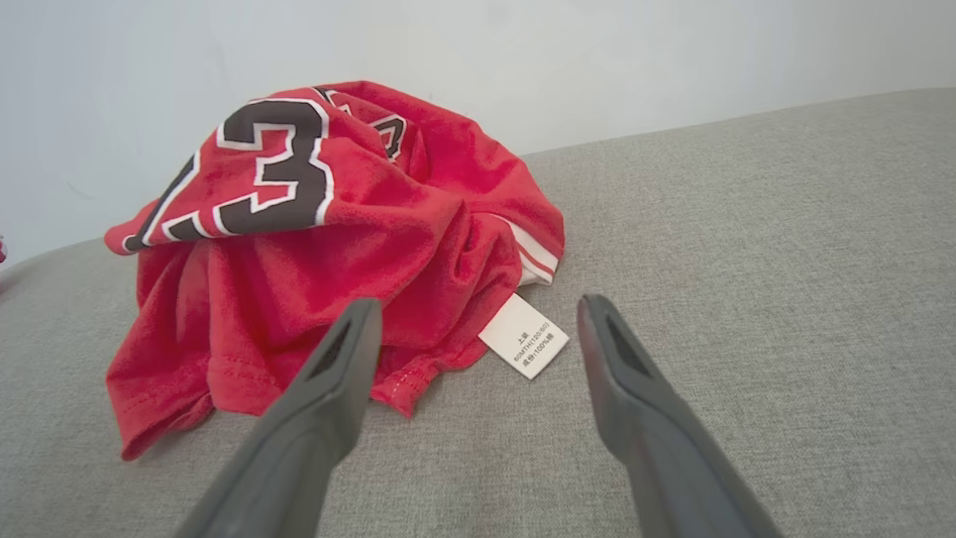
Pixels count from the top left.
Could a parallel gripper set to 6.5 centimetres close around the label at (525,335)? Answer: Yes
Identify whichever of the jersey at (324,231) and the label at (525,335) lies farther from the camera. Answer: The label
